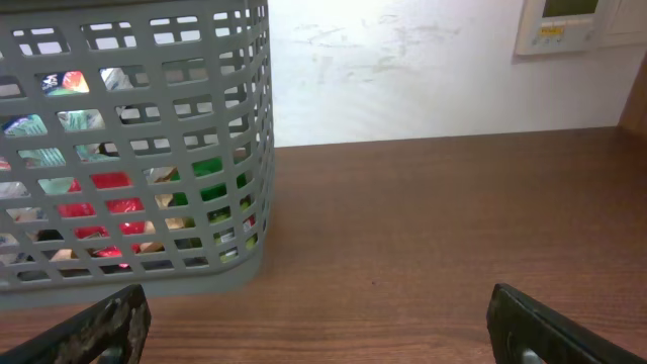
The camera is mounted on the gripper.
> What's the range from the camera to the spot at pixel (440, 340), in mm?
261
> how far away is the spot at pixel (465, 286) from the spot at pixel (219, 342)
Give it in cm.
22.5
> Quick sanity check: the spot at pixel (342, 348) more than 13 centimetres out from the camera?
Yep
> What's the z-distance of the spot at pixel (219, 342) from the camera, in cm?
27.2
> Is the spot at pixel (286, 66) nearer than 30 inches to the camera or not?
Yep
